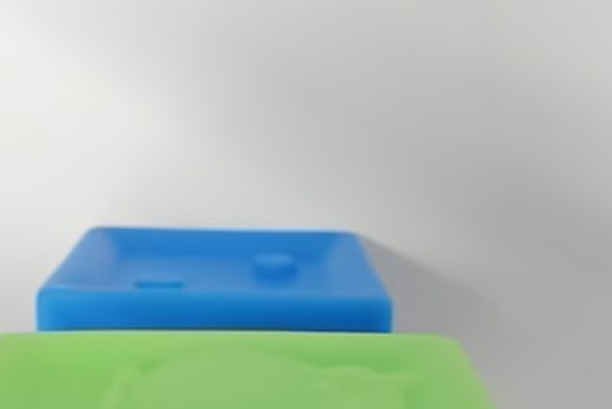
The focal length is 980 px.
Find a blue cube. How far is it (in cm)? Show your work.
Location: (126, 278)
Opposite edges: (49, 279), (378, 279)
Apparent size = 378 - 49 = 329 px
True size ~ 5.4 cm
Depth = focal length * true size / apparent size = 980 * 5.4 / 329 = 16.1 cm
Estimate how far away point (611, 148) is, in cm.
19.0
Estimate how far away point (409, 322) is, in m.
0.20
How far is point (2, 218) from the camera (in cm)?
19.4
